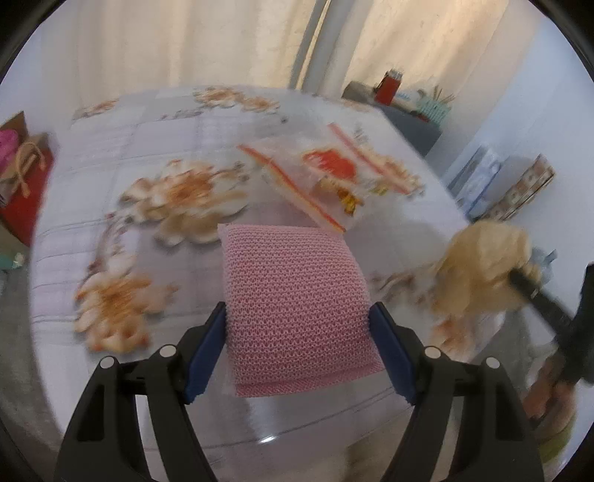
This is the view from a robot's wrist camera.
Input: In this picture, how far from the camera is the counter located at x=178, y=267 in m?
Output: 0.166 m.
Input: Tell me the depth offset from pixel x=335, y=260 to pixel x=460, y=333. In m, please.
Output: 0.070 m.
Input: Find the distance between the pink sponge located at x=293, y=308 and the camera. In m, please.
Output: 0.110 m.
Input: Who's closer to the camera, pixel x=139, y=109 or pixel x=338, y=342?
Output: Pixel x=338, y=342.
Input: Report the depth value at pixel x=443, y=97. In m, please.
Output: 0.833 m.
